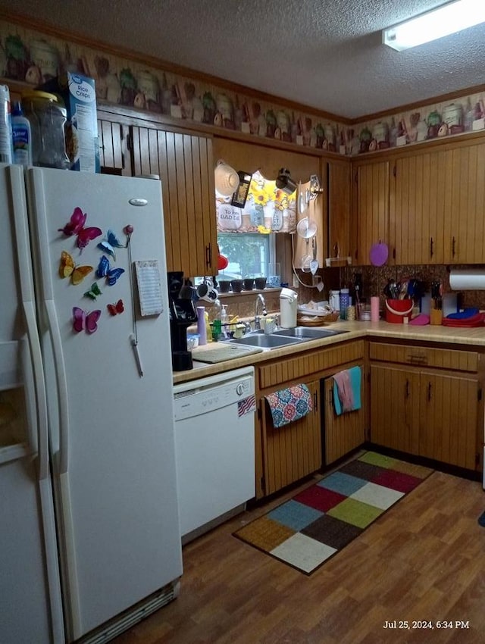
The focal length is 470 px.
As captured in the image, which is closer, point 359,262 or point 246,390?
point 246,390

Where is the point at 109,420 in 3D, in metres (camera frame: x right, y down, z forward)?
(-0.48, 0.36, 1.72)

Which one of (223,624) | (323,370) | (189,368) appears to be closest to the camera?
(223,624)

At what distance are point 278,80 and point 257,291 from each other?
1366 mm

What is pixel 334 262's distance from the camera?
3697 millimetres

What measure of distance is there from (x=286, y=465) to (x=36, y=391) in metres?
1.71

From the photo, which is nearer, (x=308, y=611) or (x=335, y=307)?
(x=308, y=611)

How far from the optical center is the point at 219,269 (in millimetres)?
3057

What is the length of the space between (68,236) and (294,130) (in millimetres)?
2290

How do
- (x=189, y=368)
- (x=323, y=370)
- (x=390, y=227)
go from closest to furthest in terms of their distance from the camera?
(x=189, y=368)
(x=323, y=370)
(x=390, y=227)

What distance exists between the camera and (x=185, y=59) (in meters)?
2.55

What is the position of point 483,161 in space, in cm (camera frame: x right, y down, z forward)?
(158, -106, 311)

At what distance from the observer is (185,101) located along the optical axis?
2.71 metres

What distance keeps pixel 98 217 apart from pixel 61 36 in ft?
3.88

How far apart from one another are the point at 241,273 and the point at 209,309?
1.51 feet

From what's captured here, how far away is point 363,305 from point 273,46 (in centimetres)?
208

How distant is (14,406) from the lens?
159cm

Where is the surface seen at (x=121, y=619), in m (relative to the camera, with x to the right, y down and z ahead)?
(-0.47, 1.16, 1.85)

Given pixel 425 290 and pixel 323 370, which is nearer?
pixel 323 370

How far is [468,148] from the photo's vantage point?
316cm

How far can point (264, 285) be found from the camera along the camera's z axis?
3.49 metres

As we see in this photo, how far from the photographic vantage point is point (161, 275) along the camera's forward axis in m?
1.84

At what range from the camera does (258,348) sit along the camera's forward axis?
2.68m
